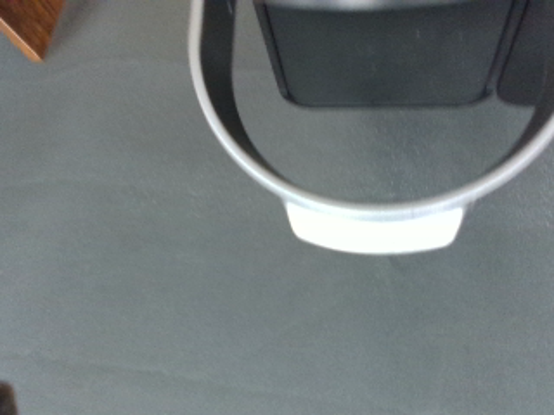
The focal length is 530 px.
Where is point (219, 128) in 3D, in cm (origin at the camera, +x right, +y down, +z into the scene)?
(-2.1, -2.4, 16.3)

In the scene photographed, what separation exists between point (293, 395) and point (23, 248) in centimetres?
24.6

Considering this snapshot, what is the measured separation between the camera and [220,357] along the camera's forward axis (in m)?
0.366

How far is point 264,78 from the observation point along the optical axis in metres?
0.466

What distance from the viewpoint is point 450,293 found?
0.354 m

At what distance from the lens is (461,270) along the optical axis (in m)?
0.360

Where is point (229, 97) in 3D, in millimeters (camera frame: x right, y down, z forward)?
(-20, -39, 192)

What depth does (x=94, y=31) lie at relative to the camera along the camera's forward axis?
0.526 m

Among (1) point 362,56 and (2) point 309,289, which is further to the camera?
(2) point 309,289

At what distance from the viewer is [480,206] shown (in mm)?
380

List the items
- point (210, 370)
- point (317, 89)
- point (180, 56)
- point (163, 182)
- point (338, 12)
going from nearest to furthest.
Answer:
point (338, 12), point (317, 89), point (210, 370), point (163, 182), point (180, 56)

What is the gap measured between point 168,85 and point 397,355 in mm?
297

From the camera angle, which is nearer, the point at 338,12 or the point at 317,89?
the point at 338,12

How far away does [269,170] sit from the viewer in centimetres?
16.4

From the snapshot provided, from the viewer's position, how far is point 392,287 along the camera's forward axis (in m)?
0.360

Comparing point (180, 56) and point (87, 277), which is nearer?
point (87, 277)

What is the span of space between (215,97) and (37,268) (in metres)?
0.307

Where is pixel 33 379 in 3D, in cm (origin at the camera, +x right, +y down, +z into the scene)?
(-17.8, 12.2, 37.6)

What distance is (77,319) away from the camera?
39.2 cm

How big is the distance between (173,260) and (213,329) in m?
0.063

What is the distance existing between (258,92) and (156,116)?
91 mm

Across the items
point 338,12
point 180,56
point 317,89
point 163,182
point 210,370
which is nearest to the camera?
point 338,12
